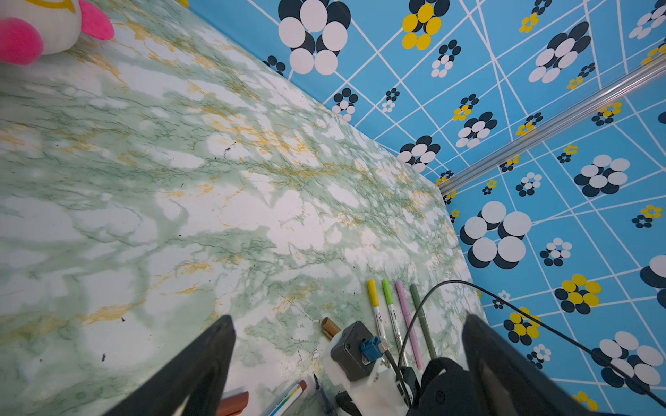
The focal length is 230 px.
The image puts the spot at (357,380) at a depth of 199 mm.
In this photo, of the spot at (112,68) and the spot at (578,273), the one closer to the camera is the spot at (112,68).
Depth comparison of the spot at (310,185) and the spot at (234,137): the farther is the spot at (310,185).
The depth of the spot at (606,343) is 557 mm.
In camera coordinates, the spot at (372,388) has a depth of 218 mm.
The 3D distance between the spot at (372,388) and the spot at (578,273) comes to 726 mm.
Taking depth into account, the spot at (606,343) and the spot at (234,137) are 916 mm apart.
